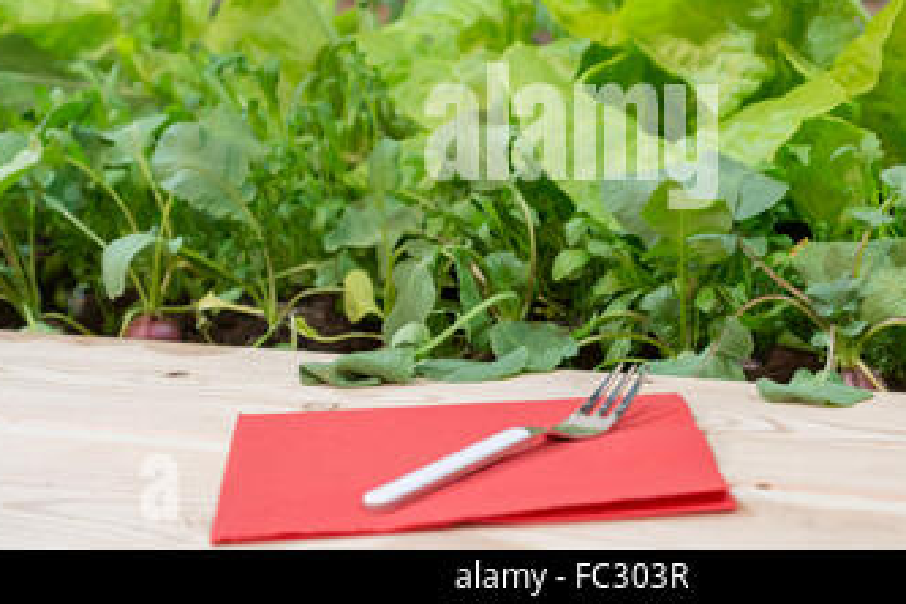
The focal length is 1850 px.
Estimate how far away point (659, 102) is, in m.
0.953
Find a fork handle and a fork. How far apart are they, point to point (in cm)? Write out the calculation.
Fork handle: pixel (453, 466), depth: about 68.8 cm
Fork: pixel (518, 442), depth: about 70.9 cm
Difference in the image plane: about 2.4 cm
Depth difference = 70.9 - 68.8 = 2.1 cm
Total distance = sqrt(difference in the image plane^2 + depth difference^2) = sqrt(2.4^2 + 2.1^2) = 3.2 cm
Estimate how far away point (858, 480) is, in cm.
68.9
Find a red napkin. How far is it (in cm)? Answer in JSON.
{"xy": [518, 488], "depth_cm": 68.2}
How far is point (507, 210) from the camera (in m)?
0.926
